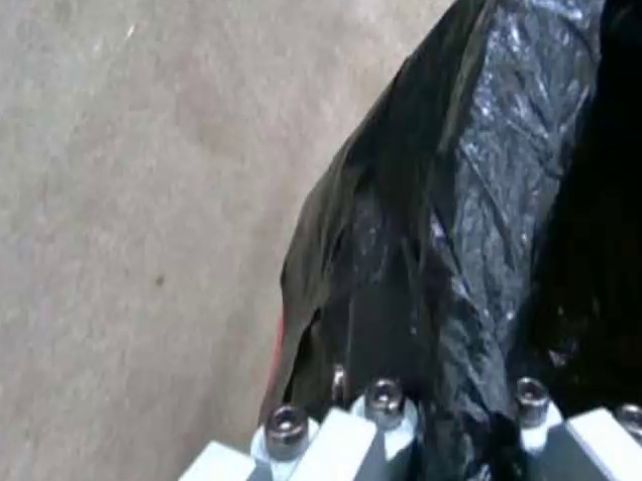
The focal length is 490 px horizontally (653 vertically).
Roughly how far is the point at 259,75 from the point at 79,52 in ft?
0.49

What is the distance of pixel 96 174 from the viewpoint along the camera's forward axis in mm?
417

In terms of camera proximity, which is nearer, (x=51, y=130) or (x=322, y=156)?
(x=51, y=130)

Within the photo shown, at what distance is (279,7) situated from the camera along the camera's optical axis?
1.712ft

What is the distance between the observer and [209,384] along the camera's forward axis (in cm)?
39.6

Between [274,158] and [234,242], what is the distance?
0.07m

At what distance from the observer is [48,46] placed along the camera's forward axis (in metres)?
0.43

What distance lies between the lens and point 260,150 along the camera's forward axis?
46.9 centimetres

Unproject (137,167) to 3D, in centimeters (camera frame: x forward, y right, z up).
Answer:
(42.9, -14.8, 4.4)

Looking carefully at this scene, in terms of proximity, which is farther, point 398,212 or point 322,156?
point 322,156

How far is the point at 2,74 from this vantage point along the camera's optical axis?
0.42m

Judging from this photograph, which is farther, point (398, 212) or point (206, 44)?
point (206, 44)

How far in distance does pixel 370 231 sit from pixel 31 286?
1.075ft

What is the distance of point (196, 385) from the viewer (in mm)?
393

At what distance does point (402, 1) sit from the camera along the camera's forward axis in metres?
0.59

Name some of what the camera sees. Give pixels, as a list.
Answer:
- crinkly black bag (460, 249)

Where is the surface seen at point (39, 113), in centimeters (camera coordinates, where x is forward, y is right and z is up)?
(41.7, -21.7, 7.3)

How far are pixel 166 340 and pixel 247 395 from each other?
0.07 m
